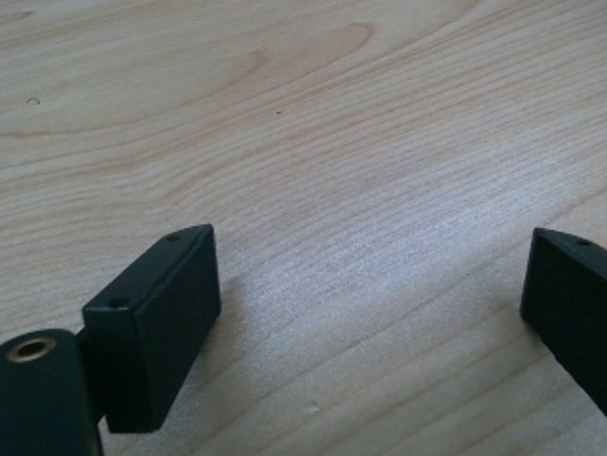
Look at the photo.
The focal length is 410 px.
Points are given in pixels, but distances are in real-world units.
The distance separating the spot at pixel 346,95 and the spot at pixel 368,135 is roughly 1.9 centimetres.
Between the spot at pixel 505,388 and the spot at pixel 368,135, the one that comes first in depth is the spot at pixel 505,388.
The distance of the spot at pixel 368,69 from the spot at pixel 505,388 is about 11.0 centimetres.
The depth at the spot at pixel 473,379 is 9.6 centimetres.
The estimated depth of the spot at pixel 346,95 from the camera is 14.0 centimetres.
